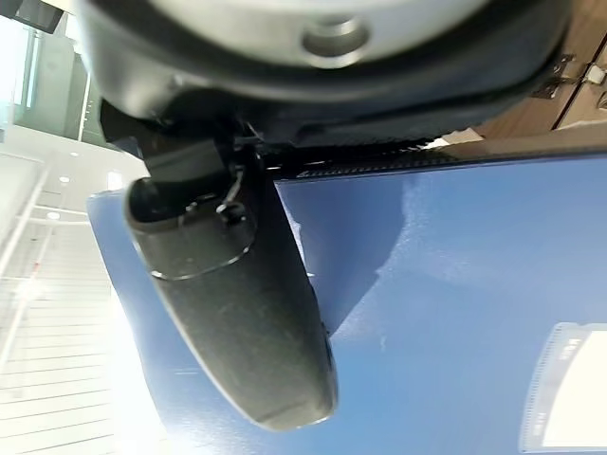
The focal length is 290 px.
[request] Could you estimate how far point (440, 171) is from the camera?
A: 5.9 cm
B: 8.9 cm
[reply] B
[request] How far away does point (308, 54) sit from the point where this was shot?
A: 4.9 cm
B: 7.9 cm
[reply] A
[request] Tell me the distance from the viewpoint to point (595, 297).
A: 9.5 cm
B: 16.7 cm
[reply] A
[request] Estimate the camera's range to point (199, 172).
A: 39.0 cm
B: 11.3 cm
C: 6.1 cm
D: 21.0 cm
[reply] C
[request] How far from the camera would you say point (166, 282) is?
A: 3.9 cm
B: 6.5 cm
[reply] B
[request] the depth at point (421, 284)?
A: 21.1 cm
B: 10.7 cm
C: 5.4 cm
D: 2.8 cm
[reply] B
